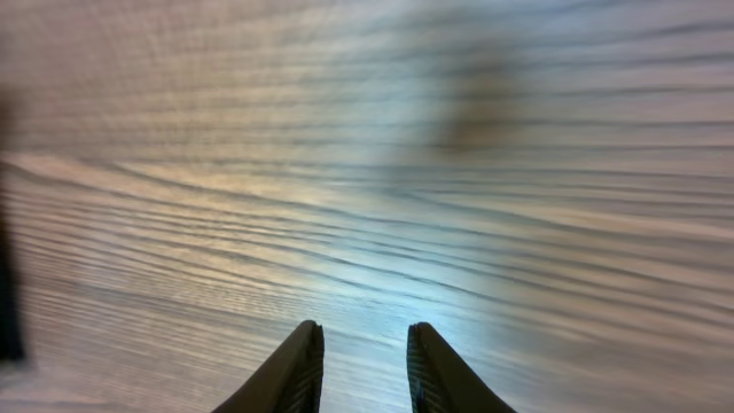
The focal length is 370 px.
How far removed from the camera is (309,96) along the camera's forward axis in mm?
138

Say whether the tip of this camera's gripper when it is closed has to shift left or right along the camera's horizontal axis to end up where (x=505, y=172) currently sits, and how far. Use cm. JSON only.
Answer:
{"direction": "right", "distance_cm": 5.0}

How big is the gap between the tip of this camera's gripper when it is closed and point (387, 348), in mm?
84

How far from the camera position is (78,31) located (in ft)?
0.493

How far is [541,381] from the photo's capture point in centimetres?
15.9

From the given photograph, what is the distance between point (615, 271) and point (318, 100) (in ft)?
0.414

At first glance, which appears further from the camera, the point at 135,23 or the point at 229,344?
the point at 229,344

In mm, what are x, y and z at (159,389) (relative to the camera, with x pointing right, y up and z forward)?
(-123, -111, 222)

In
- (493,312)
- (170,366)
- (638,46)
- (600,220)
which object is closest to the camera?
(638,46)

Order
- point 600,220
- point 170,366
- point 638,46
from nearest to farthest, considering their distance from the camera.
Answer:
1. point 638,46
2. point 600,220
3. point 170,366

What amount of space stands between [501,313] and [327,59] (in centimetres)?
12.0

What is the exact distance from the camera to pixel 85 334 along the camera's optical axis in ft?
0.720

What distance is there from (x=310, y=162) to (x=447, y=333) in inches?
3.69

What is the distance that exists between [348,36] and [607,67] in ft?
0.273

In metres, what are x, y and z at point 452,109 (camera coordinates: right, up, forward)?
(0.031, 0.033, 0.128)

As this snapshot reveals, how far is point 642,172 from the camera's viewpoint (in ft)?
0.400

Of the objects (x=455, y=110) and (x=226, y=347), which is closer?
(x=455, y=110)

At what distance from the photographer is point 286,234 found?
0.162 m

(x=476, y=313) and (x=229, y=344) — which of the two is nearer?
(x=476, y=313)

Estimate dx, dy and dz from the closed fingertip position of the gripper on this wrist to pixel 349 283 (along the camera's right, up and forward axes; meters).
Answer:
(-0.006, 0.000, 0.069)

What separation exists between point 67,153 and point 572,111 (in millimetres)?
215

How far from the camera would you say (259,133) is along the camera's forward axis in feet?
0.486

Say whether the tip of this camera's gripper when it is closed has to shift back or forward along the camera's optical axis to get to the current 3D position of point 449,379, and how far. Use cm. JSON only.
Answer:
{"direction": "back", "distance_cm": 3.1}

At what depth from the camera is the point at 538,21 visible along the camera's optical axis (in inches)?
4.47

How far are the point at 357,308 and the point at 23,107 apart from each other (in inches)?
7.05

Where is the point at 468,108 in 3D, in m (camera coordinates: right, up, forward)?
(0.036, 0.033, 0.127)

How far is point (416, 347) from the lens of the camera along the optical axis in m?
0.085
